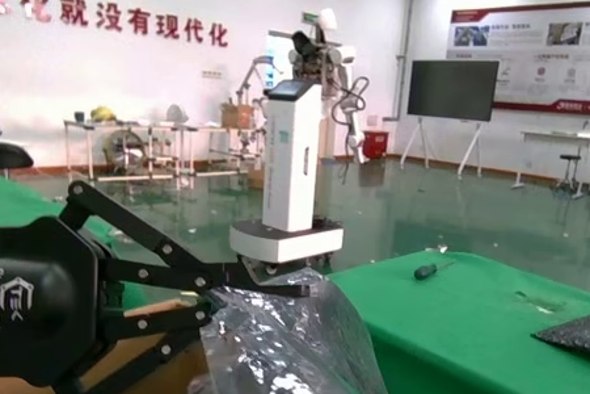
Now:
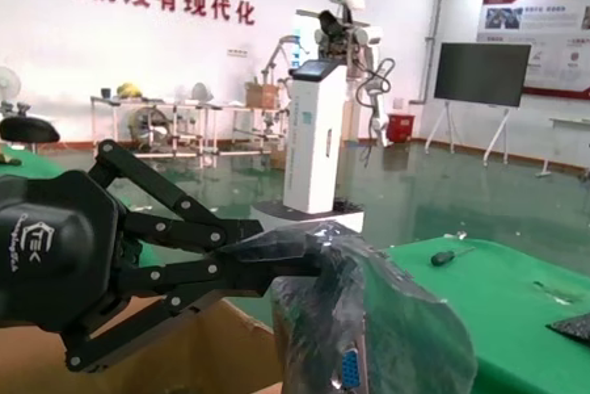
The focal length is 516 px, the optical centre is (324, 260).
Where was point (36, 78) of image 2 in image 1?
[7, 103]
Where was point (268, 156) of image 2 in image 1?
[245, 176]
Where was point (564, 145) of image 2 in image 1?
[535, 157]
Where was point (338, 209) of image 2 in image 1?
[318, 226]
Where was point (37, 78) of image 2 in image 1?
[8, 103]
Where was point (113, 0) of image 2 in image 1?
[85, 25]
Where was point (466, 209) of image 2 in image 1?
[442, 222]
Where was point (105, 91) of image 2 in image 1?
[79, 114]
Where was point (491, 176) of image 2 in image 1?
[465, 189]
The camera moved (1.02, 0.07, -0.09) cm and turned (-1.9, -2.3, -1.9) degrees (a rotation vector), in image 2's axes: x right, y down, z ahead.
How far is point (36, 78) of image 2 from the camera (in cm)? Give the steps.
Match in image 1: (7, 103)
Lens distortion: small
Corrected for the turn = (7, 103) rotated by (1.9, 2.3, 1.9) degrees = (37, 78)
Parallax in x = 37 - 36 = 1 px, too small to triangulate
Estimated depth ≈ 490.6 cm
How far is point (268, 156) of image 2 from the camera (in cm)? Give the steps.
Match in image 1: (245, 176)
Lens distortion: small
Corrected for the turn = (245, 176) rotated by (1.9, 2.3, 1.9) degrees = (269, 157)
Parallax in x = 269 - 268 = 1 px, too small to triangulate
Estimated depth ≈ 606.2 cm
